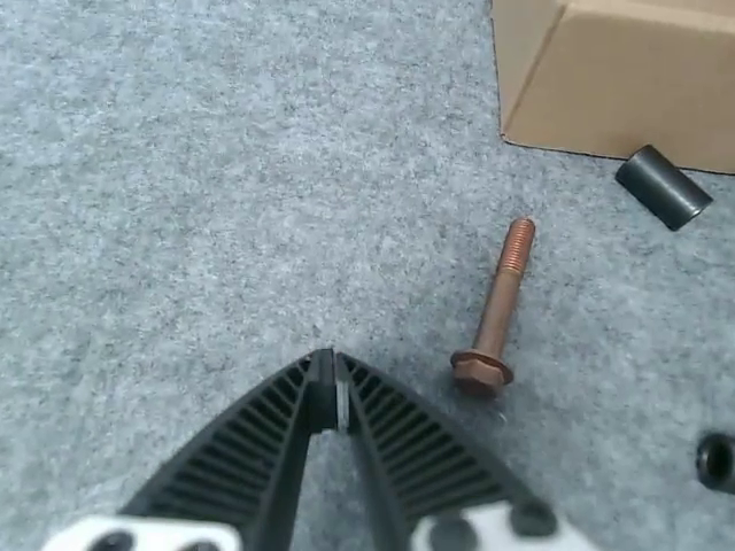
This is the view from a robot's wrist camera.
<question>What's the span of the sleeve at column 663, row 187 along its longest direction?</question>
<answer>Roughly 0.034 m.</answer>
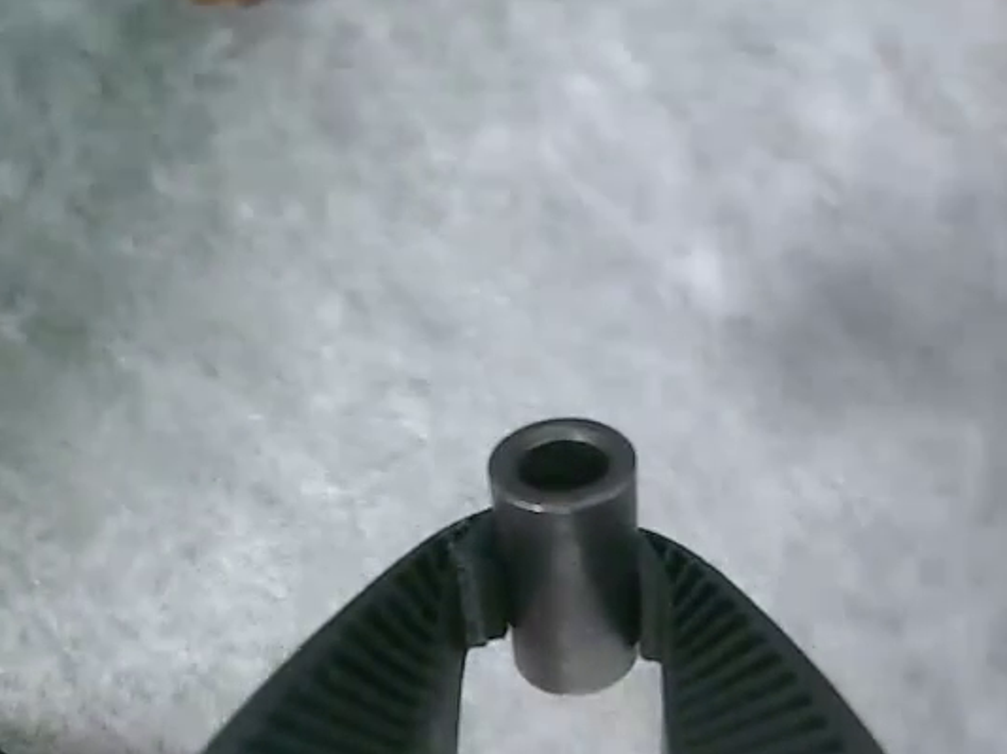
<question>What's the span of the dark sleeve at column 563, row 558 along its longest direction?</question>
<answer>Roughly 0.041 m.</answer>
